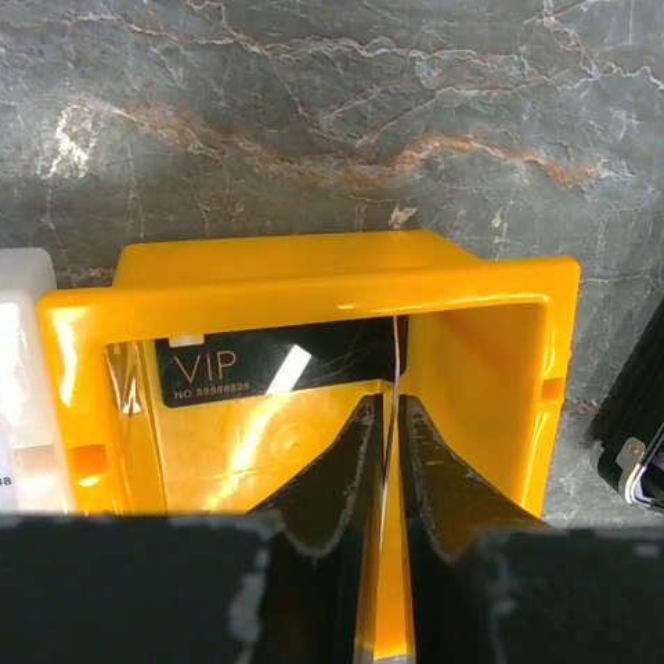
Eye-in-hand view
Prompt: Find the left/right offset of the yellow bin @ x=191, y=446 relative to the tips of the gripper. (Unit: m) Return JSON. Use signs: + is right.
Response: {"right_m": -0.071}

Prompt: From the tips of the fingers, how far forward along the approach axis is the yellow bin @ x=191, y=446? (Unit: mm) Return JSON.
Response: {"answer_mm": 23}

